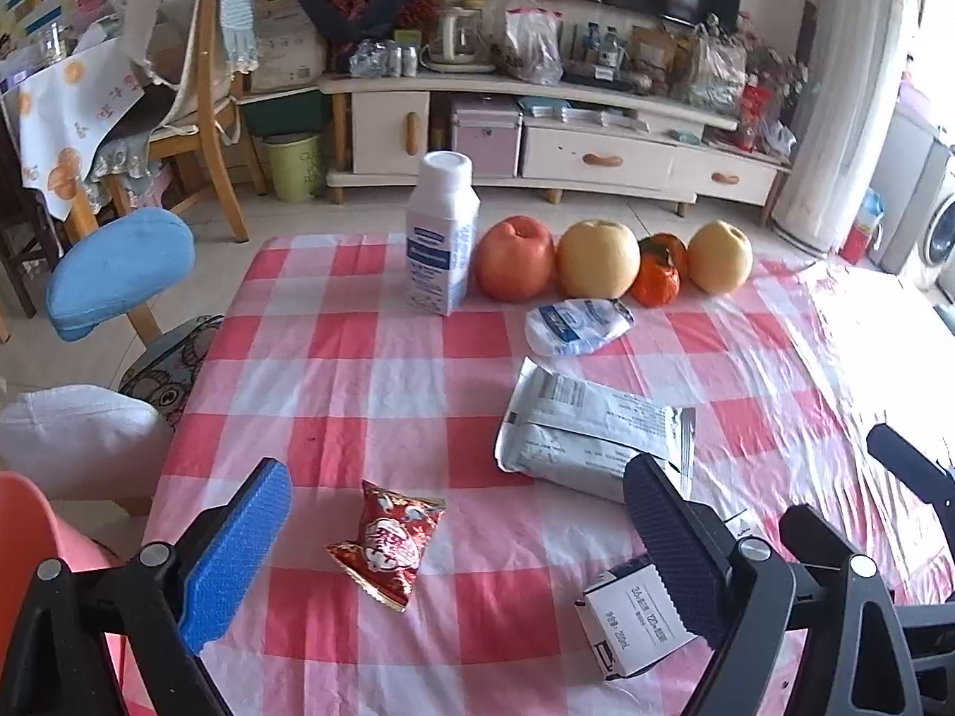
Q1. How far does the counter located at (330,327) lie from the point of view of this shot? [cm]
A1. 36.4 cm

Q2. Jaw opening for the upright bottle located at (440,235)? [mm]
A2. 55 mm

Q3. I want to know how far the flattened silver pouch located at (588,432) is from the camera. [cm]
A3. 27.2 cm

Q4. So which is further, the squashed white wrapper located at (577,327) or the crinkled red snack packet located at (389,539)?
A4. the squashed white wrapper

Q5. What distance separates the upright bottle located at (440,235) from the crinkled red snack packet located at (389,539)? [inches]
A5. 8.6 in

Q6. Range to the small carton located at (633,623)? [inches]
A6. 6.9 in

